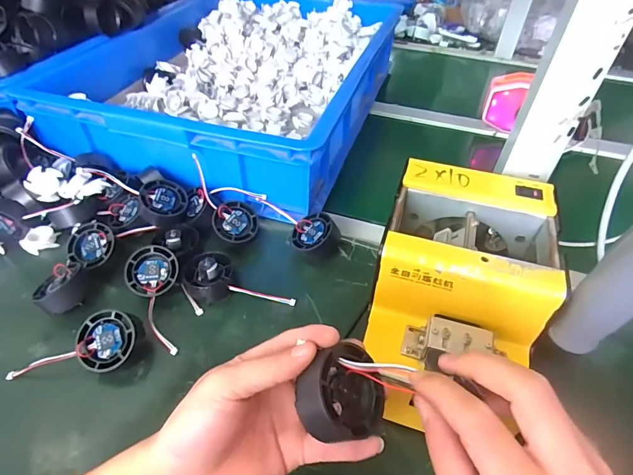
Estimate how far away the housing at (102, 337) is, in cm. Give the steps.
Opposite edges: (104, 309), (104, 373)
True span: about 5.8 cm
Apparent span = 373 - 309 = 64 px
Focal length: about 400 px
Depth = focal length * true span / apparent span = 400 * 5.8 / 64 = 36.2 cm
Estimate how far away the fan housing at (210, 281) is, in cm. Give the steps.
Opposite edges: (207, 251), (207, 304)
True span: about 5.6 cm
Apparent span = 304 - 251 = 53 px
Depth = focal length * true span / apparent span = 400 * 5.6 / 53 = 42.3 cm
